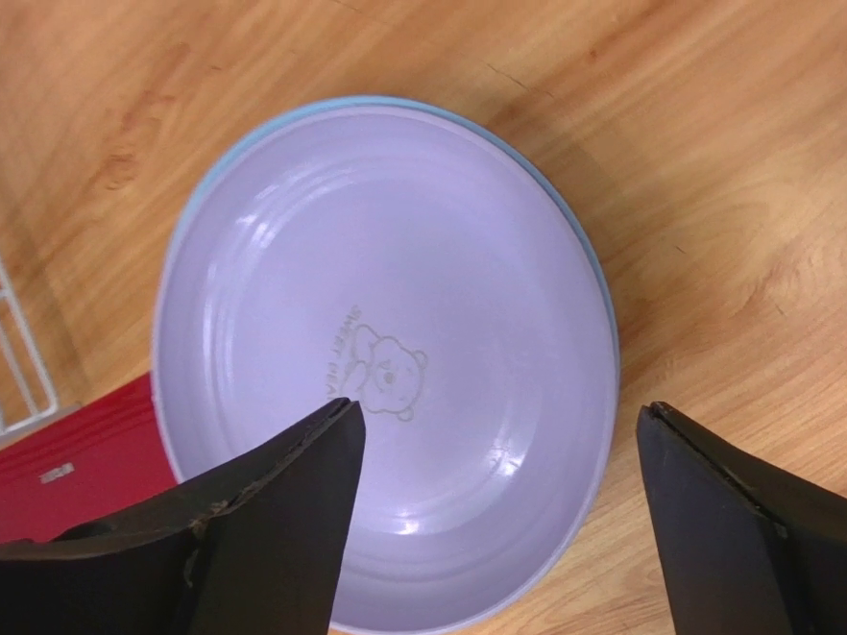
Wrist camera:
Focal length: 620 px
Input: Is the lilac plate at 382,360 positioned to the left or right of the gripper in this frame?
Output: Confirmed: left.
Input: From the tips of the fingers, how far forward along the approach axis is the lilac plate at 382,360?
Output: Around 3.0 in to go.
